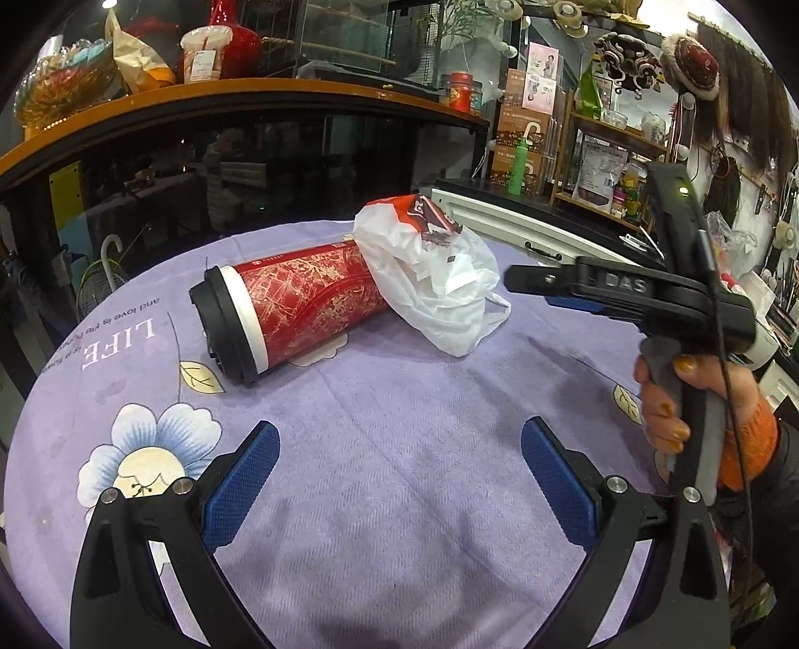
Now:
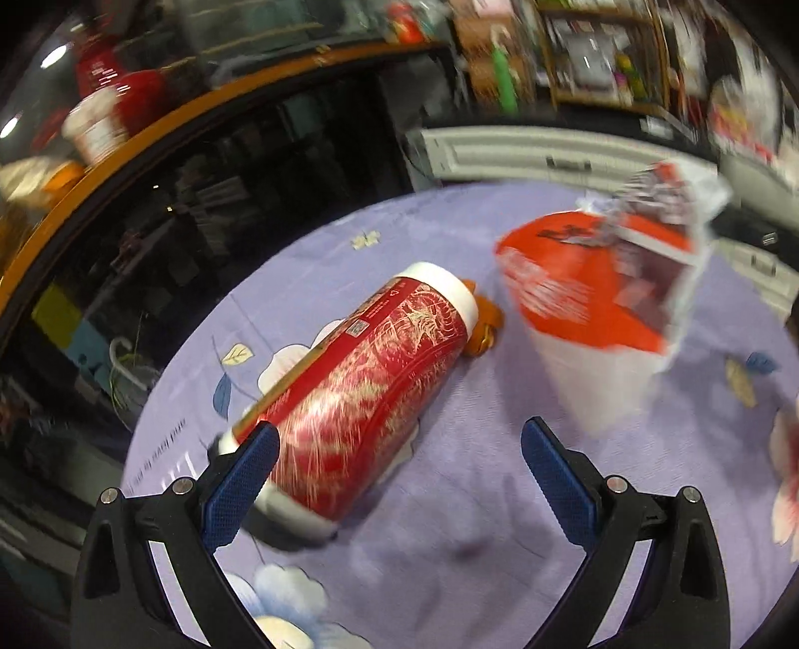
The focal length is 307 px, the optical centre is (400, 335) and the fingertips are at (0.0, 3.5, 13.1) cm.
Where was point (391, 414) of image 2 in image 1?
[338, 295]
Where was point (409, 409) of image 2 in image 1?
[349, 303]
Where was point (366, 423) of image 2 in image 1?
[322, 289]
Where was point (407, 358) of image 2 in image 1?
[361, 270]
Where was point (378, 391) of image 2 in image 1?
[337, 276]
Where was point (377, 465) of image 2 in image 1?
[314, 328]
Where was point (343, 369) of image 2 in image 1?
[321, 256]
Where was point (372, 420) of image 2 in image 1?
[326, 290]
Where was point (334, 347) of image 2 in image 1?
[322, 251]
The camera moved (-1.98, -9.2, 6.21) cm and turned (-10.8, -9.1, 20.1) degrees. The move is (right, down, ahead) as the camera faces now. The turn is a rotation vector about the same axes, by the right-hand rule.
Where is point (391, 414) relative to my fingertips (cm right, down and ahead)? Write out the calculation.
Match in image 1: (338, 295)
Lens distortion: small
Corrected for the turn = (338, 295) rotated by (10.8, 9.1, -20.1) degrees = (365, 253)
Shift in y = 253 − 414 = -161 px
Pixels from centre = 253 − 335 = -82 px
Depth = (focal length × move down − pixels from centre × move ahead) / shift = (307 × (-9.2) − (-82) × 6.21) / (-161) = (-2824.4 − (-509.22)) / (-161) = -2315.18 / (-161) = 14.4 cm
Right of the camera = (x − centre x) × depth / focal length = (391 − 400) × 14.4 / 307 = -0.4 cm
Down from the camera = (y − centre y) × depth / focal length = (414 − 335) × 14.4 / 307 = 3.7 cm
From the fingertips = (right, down, depth) − fingertips = (-0.4, 3.7, 14.4) − (0.0, 3.5, 13.1) = (-0.4, 0.2, 1.3) cm
Would closing now pinch that exact spot? maybe
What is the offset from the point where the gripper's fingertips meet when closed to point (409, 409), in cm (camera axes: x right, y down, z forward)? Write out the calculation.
Match in image 1: (349, 303)
Lens distortion: small
Corrected for the turn = (349, 303) rotated by (10.8, 9.1, -20.1) degrees = (378, 256)
Shift in y = 256 − 409 = -153 px
Pixels from centre = 256 − 335 = -79 px
Depth = (focal length × move down − pixels from centre × move ahead) / shift = (307 × (-9.2) − (-79) × 6.21) / (-153) = (-2824.4 − (-490.59)) / (-153) = -2333.81 / (-153) = 15.3 cm
Right of the camera = (x − centre x) × depth / focal length = (409 − 400) × 15.3 / 307 = 0.4 cm
Down from the camera = (y − centre y) × depth / focal length = (409 − 335) × 15.3 / 307 = 3.7 cm
From the fingertips = (right, down, depth) − fingertips = (0.4, 3.7, 15.3) − (0.0, 3.5, 13.1) = (0.4, 0.2, 2.2) cm
Would closing now pinch that exact spot? no
